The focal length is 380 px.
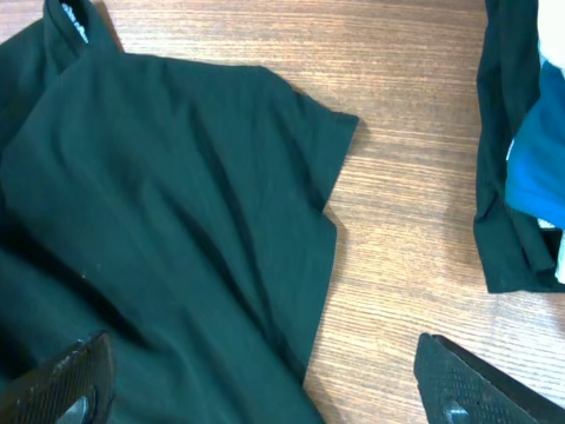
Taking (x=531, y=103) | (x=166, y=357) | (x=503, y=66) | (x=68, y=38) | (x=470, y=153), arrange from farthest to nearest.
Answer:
(x=68, y=38), (x=166, y=357), (x=470, y=153), (x=503, y=66), (x=531, y=103)

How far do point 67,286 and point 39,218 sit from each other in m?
0.07

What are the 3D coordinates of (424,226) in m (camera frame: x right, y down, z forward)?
(0.106, 0.011, 0.288)

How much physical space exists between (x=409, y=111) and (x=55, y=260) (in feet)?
1.09

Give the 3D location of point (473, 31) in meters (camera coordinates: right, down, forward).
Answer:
(0.148, -0.140, 0.297)

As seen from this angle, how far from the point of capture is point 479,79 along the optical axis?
0.909 ft

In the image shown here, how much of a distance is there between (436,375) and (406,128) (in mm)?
244

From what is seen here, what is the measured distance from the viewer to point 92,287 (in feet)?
1.09

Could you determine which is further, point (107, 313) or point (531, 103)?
point (107, 313)

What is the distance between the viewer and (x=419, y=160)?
29.4cm

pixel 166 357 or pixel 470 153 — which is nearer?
pixel 470 153

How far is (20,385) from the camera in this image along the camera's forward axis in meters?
0.06

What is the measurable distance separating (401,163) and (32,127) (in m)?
0.34

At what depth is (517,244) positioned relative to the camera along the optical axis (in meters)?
0.24

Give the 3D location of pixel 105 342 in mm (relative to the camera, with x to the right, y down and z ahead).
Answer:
(-42, 31, 89)

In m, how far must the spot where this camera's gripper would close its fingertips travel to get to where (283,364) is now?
0.21

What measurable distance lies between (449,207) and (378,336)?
0.357 feet

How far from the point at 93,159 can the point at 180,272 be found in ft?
0.44

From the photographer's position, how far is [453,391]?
0.08m

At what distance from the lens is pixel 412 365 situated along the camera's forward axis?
278 millimetres

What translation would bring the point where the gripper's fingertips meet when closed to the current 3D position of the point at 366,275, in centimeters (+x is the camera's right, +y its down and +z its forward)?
(6.6, 1.3, 19.7)

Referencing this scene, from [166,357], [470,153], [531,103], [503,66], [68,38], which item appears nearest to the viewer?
[531,103]

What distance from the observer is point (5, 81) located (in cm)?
37.4

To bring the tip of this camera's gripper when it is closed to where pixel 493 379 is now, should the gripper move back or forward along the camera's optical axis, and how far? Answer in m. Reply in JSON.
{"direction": "back", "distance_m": 0.026}

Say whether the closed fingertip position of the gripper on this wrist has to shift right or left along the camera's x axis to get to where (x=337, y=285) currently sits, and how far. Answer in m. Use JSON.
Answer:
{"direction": "right", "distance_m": 0.045}

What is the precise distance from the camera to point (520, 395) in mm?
64

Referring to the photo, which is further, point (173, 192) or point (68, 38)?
point (68, 38)
